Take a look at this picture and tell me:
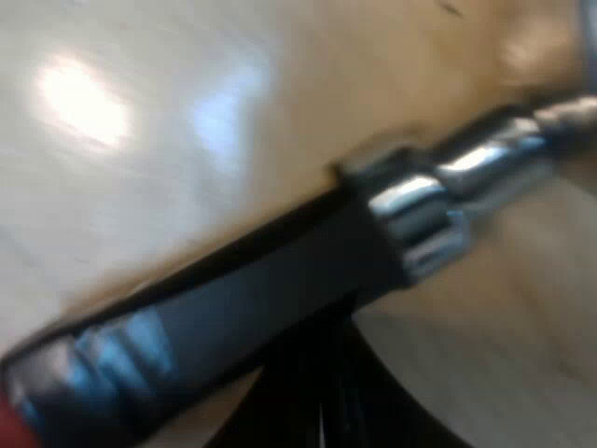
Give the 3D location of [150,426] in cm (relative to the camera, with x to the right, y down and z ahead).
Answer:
(-2.9, 3.5, 10.5)

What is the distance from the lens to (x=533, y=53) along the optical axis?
0.105 metres

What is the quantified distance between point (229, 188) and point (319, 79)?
27 millimetres

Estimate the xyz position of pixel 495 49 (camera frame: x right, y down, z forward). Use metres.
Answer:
(0.034, -0.034, 0.104)

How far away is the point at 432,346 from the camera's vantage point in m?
0.120

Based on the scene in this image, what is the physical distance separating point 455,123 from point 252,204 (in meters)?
0.042

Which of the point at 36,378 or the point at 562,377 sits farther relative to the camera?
the point at 562,377

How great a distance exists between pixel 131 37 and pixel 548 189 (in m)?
0.083

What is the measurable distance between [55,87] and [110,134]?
0.50 inches

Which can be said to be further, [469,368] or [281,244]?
[469,368]

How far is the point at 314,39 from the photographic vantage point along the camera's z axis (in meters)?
0.104

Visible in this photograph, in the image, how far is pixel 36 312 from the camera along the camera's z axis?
118 millimetres

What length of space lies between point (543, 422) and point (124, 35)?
0.115 m

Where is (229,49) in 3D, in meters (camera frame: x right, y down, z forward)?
(-0.014, -0.034, 0.104)

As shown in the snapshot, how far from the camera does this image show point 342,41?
0.104 meters

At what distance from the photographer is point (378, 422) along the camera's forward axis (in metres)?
0.075

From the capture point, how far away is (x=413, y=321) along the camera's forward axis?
0.388 ft

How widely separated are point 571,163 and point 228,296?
0.069 metres

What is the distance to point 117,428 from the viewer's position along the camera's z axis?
102mm

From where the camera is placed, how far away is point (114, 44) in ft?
0.341
